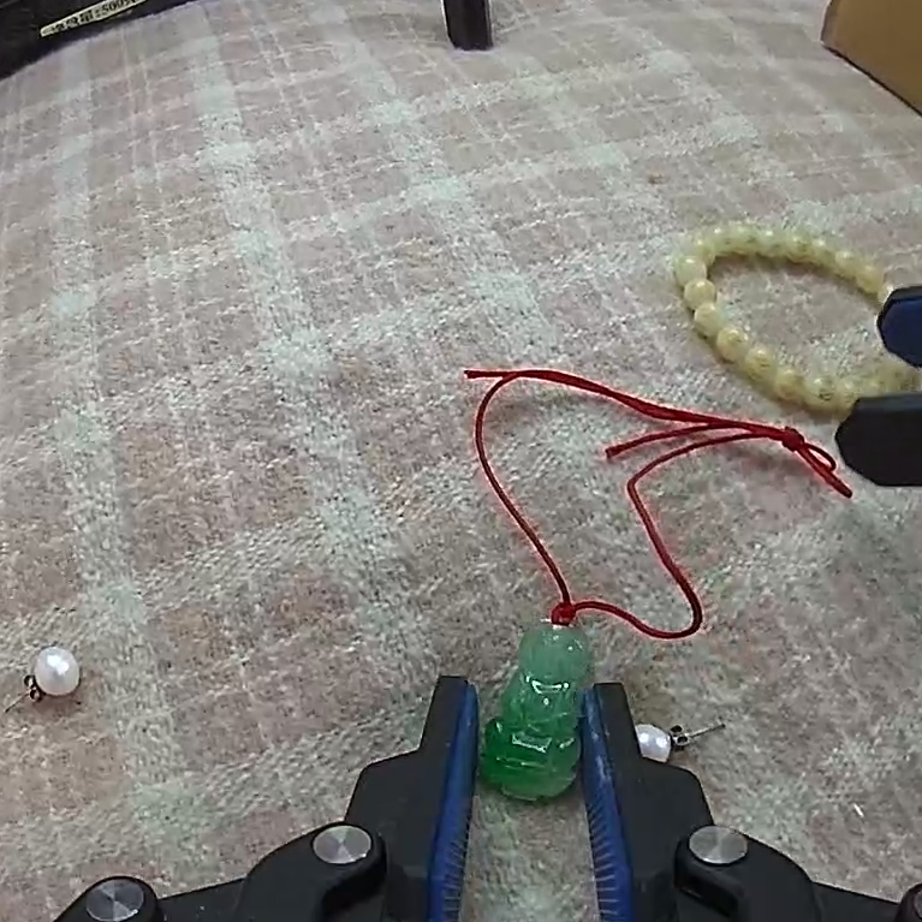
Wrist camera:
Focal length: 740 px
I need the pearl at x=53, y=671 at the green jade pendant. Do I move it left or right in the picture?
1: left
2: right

2: right

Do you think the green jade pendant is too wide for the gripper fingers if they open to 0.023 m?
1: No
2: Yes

1: No

